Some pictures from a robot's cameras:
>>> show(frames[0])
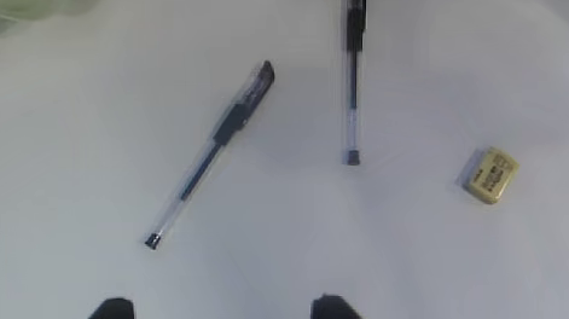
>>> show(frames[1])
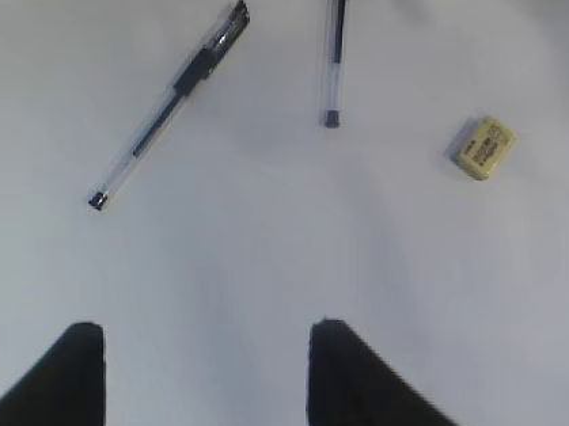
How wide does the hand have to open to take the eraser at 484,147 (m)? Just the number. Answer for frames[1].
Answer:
0.023
